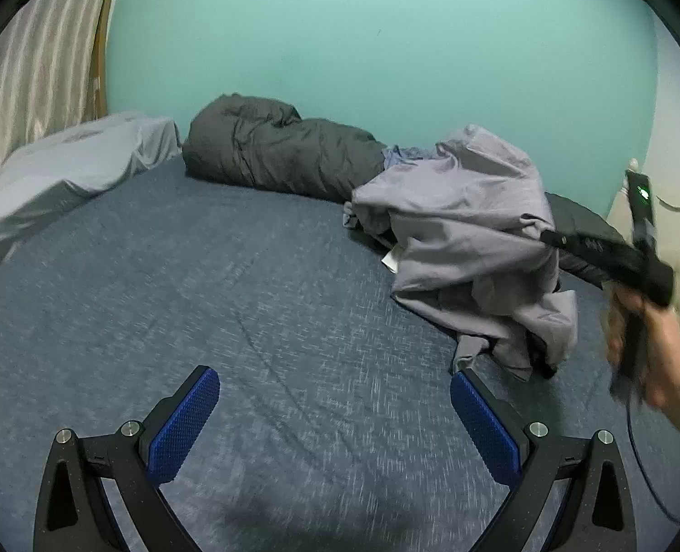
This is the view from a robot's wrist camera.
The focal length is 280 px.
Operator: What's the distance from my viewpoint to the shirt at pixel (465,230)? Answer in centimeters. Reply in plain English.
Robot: Relative to the camera, the shirt at pixel (465,230) sits at a depth of 38.7 cm.
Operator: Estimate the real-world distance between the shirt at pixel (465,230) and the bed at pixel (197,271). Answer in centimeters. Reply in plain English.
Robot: The actual distance between the shirt at pixel (465,230) and the bed at pixel (197,271) is close to 44.1 cm.
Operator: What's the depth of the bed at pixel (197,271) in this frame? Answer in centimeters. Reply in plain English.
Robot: The depth at the bed at pixel (197,271) is 43.6 cm.
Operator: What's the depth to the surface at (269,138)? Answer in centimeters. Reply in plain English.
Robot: Measured from the camera, the surface at (269,138) is 69.0 cm away.
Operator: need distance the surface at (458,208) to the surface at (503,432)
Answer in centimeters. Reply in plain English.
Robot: distance from the surface at (458,208) to the surface at (503,432) is roughly 43.5 cm
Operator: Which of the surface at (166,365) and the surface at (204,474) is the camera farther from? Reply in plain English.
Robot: Of the two, the surface at (166,365) and the surface at (204,474), the farther is the surface at (166,365).
